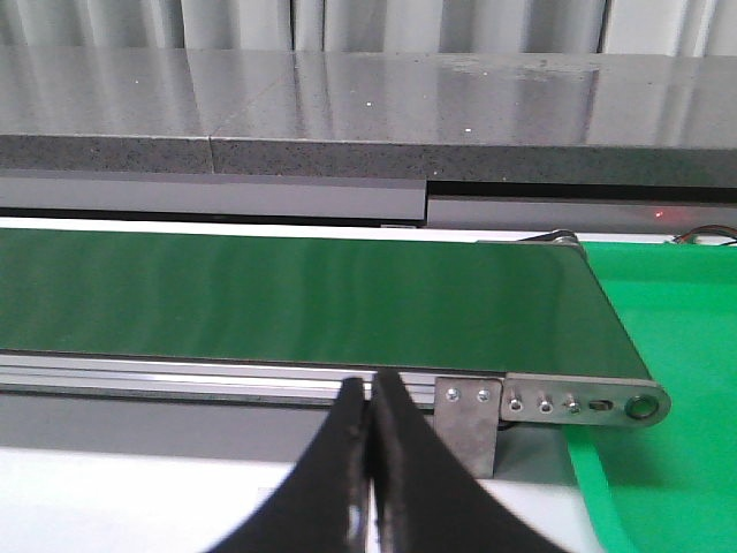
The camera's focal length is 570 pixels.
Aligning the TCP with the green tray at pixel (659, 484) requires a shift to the right.
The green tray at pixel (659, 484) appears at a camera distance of 30.6 cm.
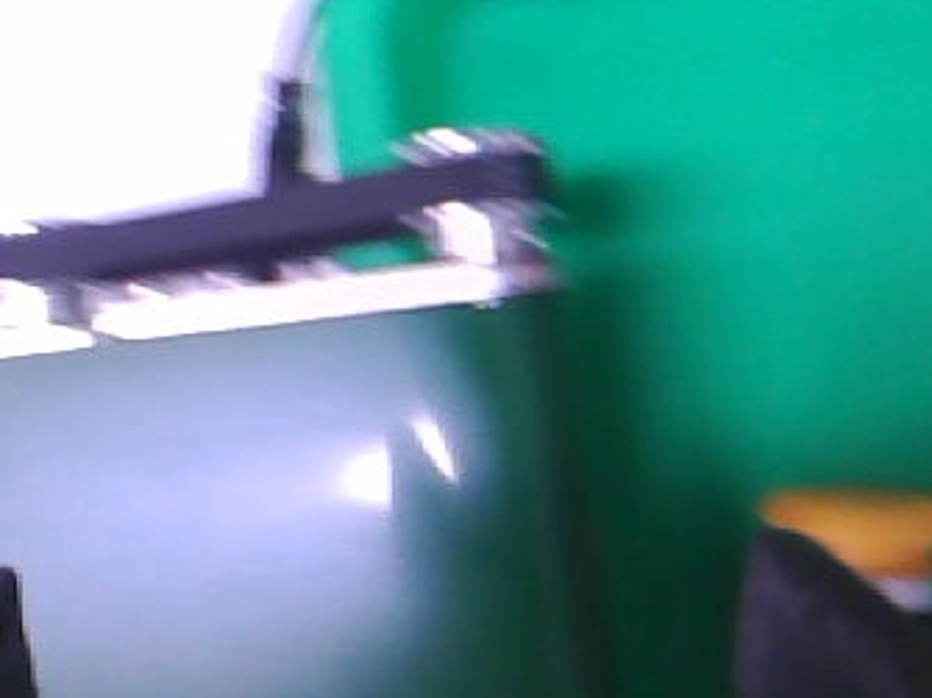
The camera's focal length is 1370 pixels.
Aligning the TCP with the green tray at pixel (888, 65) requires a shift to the right.
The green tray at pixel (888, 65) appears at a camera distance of 28.2 cm.
